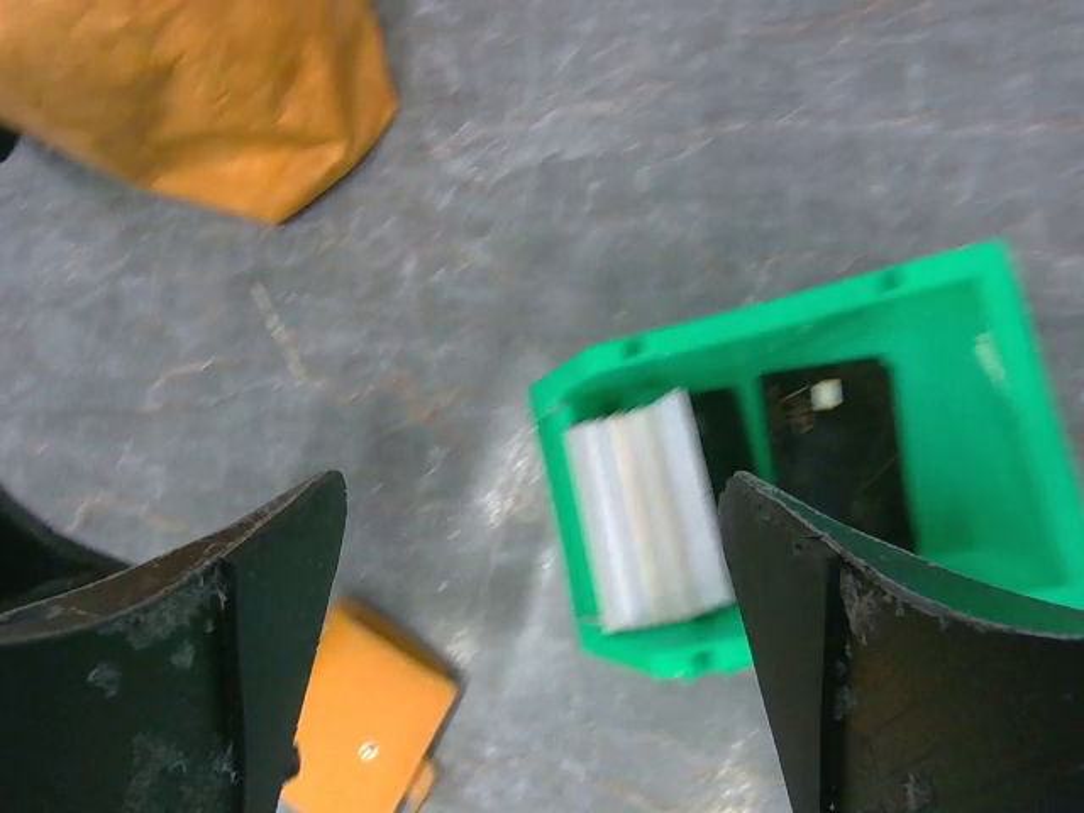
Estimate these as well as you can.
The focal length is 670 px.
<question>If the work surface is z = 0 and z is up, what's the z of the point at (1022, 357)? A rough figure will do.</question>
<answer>roughly 0.07 m</answer>
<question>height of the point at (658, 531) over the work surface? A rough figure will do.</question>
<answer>roughly 0.05 m</answer>
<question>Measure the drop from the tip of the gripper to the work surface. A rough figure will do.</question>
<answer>roughly 0.18 m</answer>
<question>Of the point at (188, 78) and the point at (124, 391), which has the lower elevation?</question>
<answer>the point at (124, 391)</answer>
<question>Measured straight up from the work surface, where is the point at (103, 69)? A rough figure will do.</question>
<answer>roughly 0.11 m</answer>
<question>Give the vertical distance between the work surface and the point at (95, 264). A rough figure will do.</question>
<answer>roughly 0.00 m</answer>
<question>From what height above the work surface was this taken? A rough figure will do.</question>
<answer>roughly 0.32 m</answer>
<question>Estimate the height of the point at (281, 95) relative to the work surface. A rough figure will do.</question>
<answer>roughly 0.06 m</answer>
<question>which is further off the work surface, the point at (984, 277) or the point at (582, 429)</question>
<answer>the point at (984, 277)</answer>
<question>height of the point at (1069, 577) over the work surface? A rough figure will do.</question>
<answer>roughly 0.07 m</answer>
